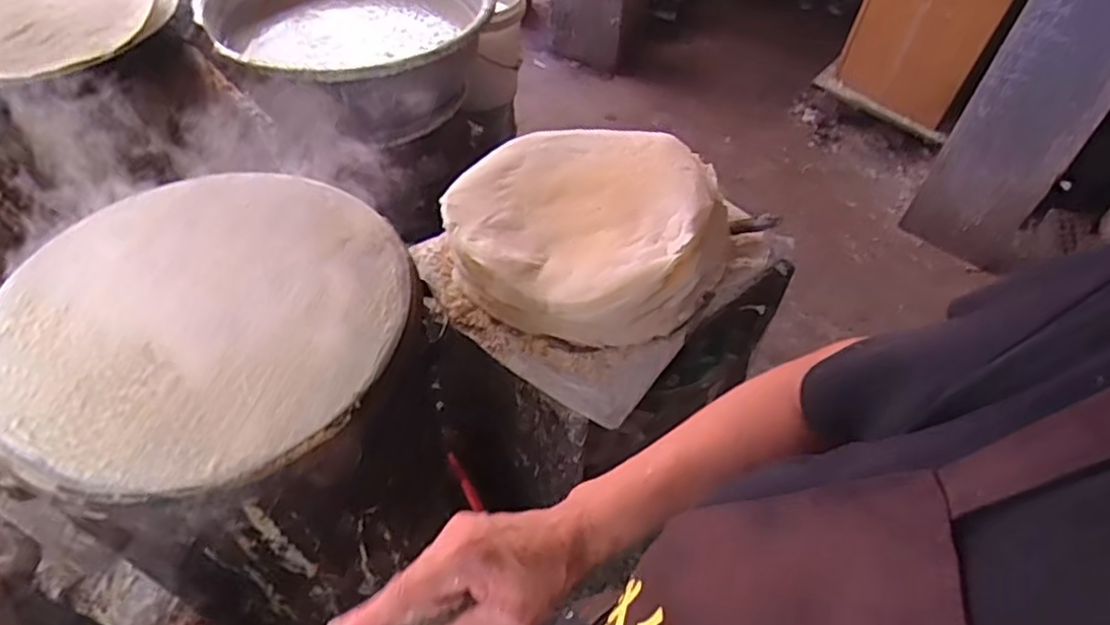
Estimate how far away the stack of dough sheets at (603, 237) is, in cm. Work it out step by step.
Endpoints: (443, 229), (730, 231)
Real size ≈ 40.3 cm
Size in pixels = sqrt((730 - 443)^2 + (231 - 229)^2) = 287 px
Focal length ≈ 670 px
Distance = focal length * real size / size in pixels = 670 * 40.3 / 287 = 94.1 cm
